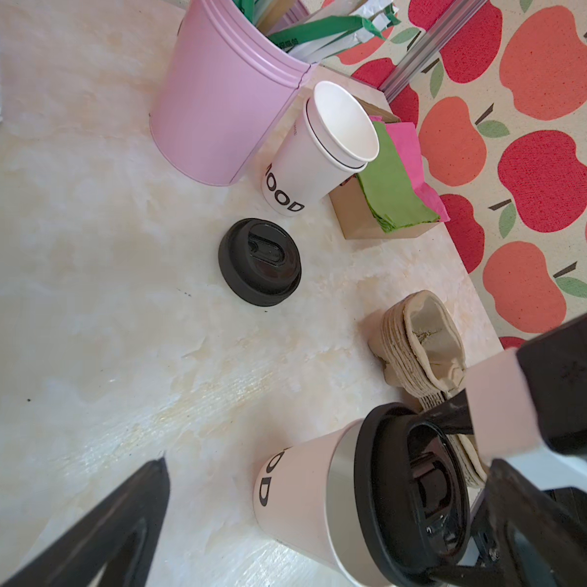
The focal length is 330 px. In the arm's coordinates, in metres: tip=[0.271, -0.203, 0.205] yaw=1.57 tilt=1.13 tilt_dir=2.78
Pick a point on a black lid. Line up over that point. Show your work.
Black lid: at (259, 258)
Going straight down, the gripper lands at: (152, 490)
Error right in the image: about 0.047 m
Error up in the image: about 0.187 m
Image right, in the arm's axes = (cos(yaw), sin(yaw)) = (cos(1.57), sin(1.57)) = (0.001, 1.000)
Image up, in the arm's axes = (-sin(yaw), cos(yaw)) = (-1.000, 0.001)
Move = error right * image right + error up * image up = 0.047 * (0.001, 1.000) + 0.187 * (-1.000, 0.001) = (-0.187, 0.047) m
Goal = tip + move = (0.271, -0.203) + (-0.187, 0.047) = (0.084, -0.156) m
Length of the move = sqrt((-0.187)^2 + 0.047^2) = 0.193 m
Already lined up (within 0.02 m)? 0.193 >= 0.02, so no
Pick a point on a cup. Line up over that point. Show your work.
Cup: at (328, 149)
Going straight down, the gripper lands at: (152, 490)
Error right in the image: about 0.065 m
Error up in the image: about 0.262 m
Image right, in the arm's axes = (cos(yaw), sin(yaw)) = (cos(1.57), sin(1.57)) = (0.001, 1.000)
Image up, in the arm's axes = (-sin(yaw), cos(yaw)) = (-1.000, 0.001)
Move = error right * image right + error up * image up = 0.065 * (0.001, 1.000) + 0.262 * (-1.000, 0.001) = (-0.262, 0.065) m
Goal = tip + move = (0.271, -0.203) + (-0.262, 0.065) = (0.009, -0.138) m
Length of the move = sqrt((-0.262)^2 + 0.065^2) = 0.270 m
Already lined up (within 0.02 m)? 0.270 >= 0.02, so no
